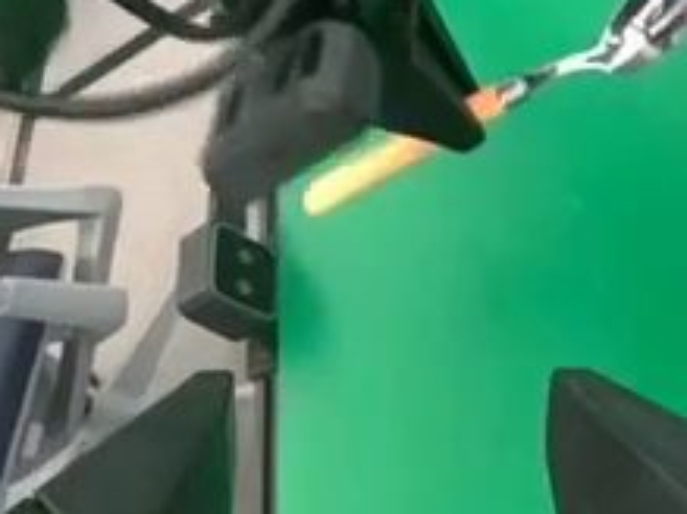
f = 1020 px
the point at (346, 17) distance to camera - 30 centimetres.
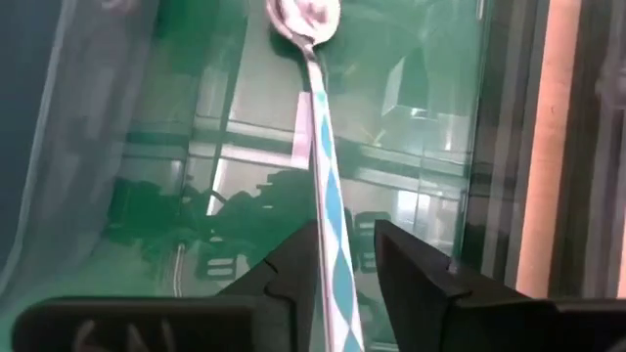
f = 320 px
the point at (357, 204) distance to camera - 16 centimetres.
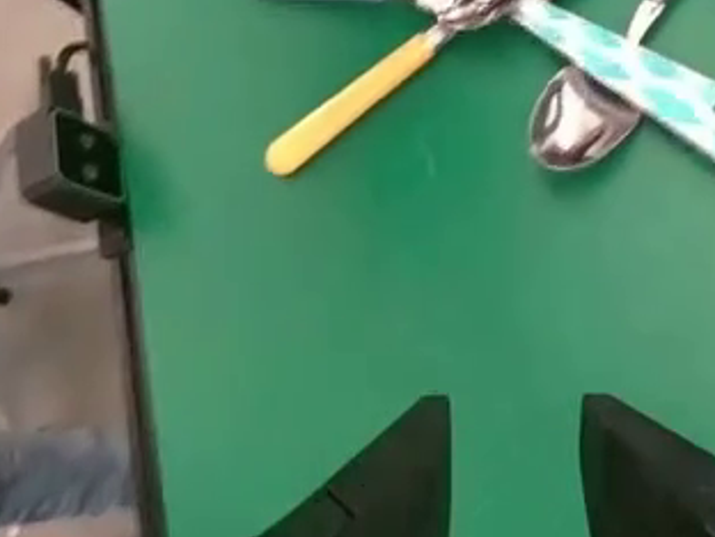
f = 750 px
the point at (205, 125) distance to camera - 40 centimetres.
